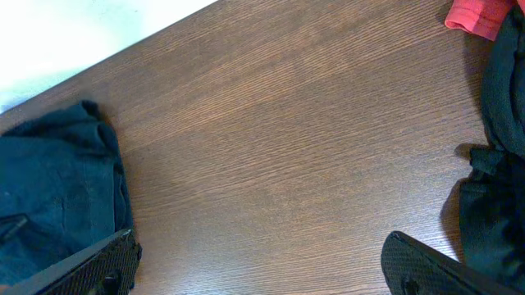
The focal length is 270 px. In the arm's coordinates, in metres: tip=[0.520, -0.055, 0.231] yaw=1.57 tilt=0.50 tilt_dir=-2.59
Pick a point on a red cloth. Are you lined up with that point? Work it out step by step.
Red cloth: at (477, 15)
Where the gripper would land: (315, 174)
Offset right in the image ≈ 0.161 m
Offset up in the image ≈ 0.166 m
Image right, in the arm's axes = (cos(yaw), sin(yaw)) = (cos(1.57), sin(1.57)) = (0.001, 1.000)
Image up, in the arm's axes = (-sin(yaw), cos(yaw)) = (-1.000, 0.001)
Move = offset right * image right + offset up * image up = 0.161 * (0.001, 1.000) + 0.166 * (-1.000, 0.001) = (-0.166, 0.161) m
Target = tip + move = (0.520, -0.055) + (-0.166, 0.161) = (0.354, 0.106) m
Length of the move = sqrt((-0.166)^2 + 0.161^2) = 0.231 m
Lined up (within 0.02 m)? 0.231 >= 0.02, so no
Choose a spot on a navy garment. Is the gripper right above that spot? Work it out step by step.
Navy garment: at (62, 181)
Where the gripper would land: (315, 174)
Offset right in the image ≈ -0.380 m
Offset up in the image ≈ -0.021 m
Image right, in the arm's axes = (cos(yaw), sin(yaw)) = (cos(1.57), sin(1.57)) = (0.001, 1.000)
Image up, in the arm's axes = (-sin(yaw), cos(yaw)) = (-1.000, 0.001)
Move = offset right * image right + offset up * image up = -0.380 * (0.001, 1.000) + (-0.021) * (-1.000, 0.001) = (0.021, -0.380) m
Target = tip + move = (0.520, -0.055) + (0.021, -0.380) = (0.541, -0.435) m
Length of the move = sqrt(0.021^2 + (-0.380)^2) = 0.381 m
Lined up (within 0.02 m)? 0.381 >= 0.02, so no
